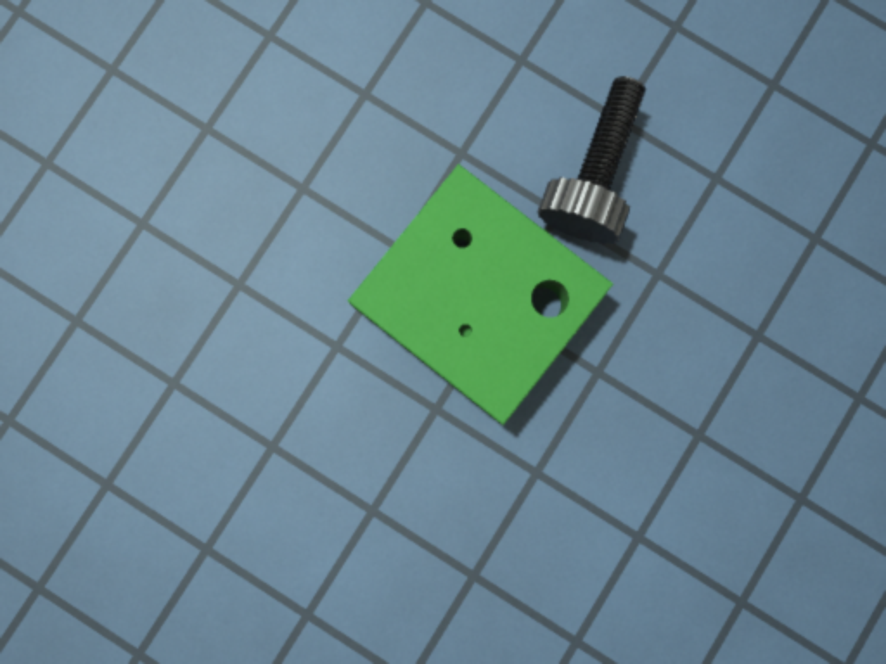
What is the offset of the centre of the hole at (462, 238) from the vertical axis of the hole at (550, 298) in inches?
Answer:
1.4
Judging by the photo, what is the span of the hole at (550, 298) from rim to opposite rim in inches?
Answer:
0.5
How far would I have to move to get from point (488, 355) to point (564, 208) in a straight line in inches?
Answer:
2.1
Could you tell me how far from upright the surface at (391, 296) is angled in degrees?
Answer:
90
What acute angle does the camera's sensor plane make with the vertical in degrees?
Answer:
85
